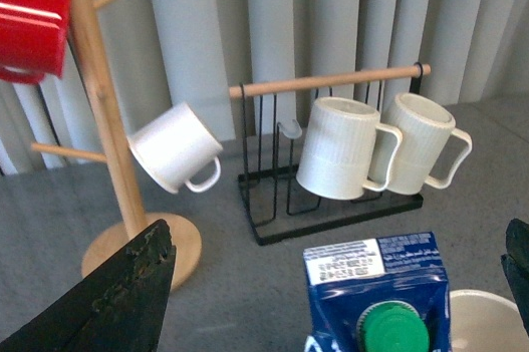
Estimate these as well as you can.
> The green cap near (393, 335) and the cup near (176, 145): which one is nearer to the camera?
The green cap.
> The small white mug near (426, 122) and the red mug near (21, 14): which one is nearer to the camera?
The red mug.
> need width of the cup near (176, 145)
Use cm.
6.8cm.
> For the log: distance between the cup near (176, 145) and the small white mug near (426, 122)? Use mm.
258mm.
